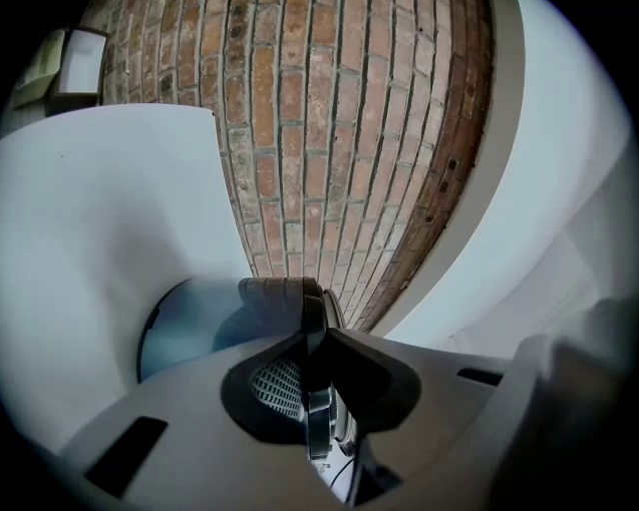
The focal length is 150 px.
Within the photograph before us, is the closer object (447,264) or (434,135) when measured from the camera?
(434,135)

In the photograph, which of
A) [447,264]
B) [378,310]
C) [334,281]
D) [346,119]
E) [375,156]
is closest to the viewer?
[346,119]

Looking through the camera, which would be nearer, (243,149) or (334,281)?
(243,149)

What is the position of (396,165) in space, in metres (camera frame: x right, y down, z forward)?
(0.203, -0.234, 0.340)

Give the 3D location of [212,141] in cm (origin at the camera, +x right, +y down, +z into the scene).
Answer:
(-21.6, -23.2, 22.4)

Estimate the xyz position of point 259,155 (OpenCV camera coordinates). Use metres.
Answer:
(-0.137, -0.230, 0.297)

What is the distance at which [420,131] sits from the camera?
27.9 cm

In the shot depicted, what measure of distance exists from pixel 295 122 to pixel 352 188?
21.0cm

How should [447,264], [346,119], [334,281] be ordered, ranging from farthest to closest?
[334,281], [447,264], [346,119]

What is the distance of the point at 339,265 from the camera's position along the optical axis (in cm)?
55.9

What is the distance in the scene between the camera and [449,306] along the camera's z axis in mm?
626

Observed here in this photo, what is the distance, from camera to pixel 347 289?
0.670 m

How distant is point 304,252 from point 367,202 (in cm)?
25.2

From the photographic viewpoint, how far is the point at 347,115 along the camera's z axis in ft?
0.849

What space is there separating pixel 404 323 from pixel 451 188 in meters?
0.641

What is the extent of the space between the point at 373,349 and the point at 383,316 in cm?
92.2

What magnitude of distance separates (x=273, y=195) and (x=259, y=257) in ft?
0.731

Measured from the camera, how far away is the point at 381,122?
0.884 ft

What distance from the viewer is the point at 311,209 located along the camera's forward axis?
405mm

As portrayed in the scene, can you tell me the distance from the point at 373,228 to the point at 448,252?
28.2 cm

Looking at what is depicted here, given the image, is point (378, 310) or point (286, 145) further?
point (378, 310)

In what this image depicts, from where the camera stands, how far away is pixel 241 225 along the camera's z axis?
1.346 ft

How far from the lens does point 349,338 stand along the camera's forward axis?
0.085 meters
